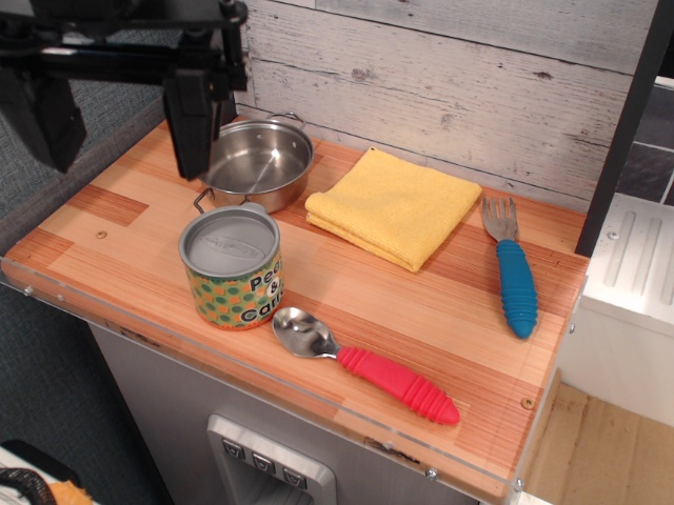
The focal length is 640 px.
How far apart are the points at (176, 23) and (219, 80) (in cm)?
2.5
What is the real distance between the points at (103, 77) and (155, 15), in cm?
3.5
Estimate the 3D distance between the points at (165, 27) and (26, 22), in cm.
4.4
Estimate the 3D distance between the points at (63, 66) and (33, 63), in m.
0.010
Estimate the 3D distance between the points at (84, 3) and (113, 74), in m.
0.030
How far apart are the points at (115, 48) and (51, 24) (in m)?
0.024
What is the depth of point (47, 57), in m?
0.217
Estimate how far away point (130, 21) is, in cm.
19.8
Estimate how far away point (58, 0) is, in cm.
19.3
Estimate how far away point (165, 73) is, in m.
0.218
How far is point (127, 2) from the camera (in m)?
0.202
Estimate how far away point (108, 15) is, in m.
0.196
